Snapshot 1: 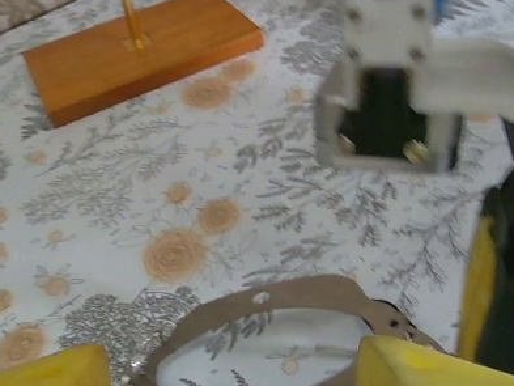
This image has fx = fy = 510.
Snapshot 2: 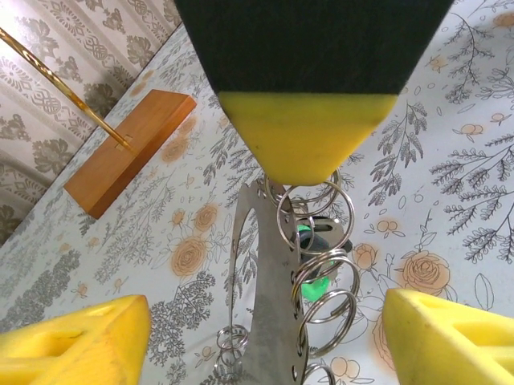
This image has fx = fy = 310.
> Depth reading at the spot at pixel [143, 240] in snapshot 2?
Close to 0.341 m.
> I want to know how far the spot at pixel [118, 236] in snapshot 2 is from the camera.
The spot at pixel [118, 236] in snapshot 2 sits about 0.366 m away.
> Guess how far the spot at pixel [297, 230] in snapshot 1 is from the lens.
About 0.336 m.
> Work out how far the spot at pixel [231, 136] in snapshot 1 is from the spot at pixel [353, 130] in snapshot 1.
Close to 0.275 m.
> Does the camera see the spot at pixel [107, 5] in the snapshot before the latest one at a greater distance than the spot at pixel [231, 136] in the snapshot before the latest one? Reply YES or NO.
YES.
